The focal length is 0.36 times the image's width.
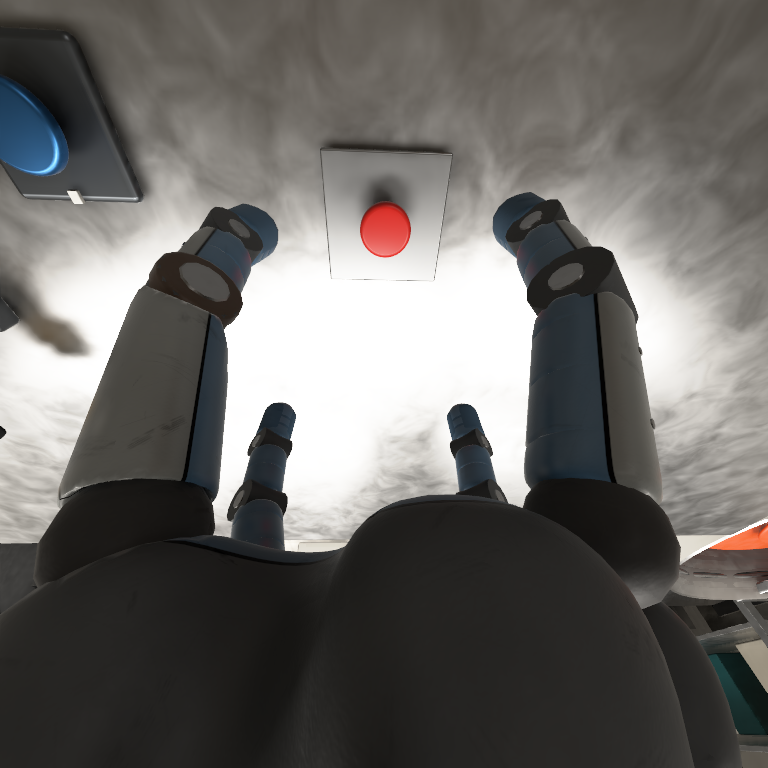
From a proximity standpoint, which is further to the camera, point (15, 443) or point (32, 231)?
point (15, 443)

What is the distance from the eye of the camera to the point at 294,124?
0.788 feet

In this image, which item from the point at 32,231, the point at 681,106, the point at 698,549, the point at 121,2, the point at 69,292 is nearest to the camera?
the point at 121,2

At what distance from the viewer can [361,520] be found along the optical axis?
27.83 inches

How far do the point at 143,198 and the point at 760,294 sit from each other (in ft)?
2.118

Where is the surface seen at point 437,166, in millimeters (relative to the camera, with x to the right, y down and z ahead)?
(44, -180, 253)

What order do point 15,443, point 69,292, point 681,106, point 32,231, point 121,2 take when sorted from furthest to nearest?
1. point 15,443
2. point 69,292
3. point 32,231
4. point 681,106
5. point 121,2

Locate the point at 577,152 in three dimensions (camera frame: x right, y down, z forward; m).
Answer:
(0.162, -0.194, 0.256)

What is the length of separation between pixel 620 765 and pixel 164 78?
1.195 ft

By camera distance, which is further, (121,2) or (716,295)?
(716,295)

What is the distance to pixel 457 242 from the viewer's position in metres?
0.302

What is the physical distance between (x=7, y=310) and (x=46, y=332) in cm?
3.6

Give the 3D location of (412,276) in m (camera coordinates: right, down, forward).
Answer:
(0.029, -0.111, 0.315)

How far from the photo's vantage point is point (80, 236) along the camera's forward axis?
290mm

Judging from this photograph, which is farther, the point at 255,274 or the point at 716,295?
the point at 716,295

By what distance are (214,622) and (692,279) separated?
0.486 metres

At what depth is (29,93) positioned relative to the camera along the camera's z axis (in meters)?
0.202

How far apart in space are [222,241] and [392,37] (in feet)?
0.755

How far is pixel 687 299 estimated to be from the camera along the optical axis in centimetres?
35.0

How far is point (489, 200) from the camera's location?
0.278 meters

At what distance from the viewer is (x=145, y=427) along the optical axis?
2.10 inches

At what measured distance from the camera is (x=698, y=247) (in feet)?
1.020

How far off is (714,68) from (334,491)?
2.255 feet
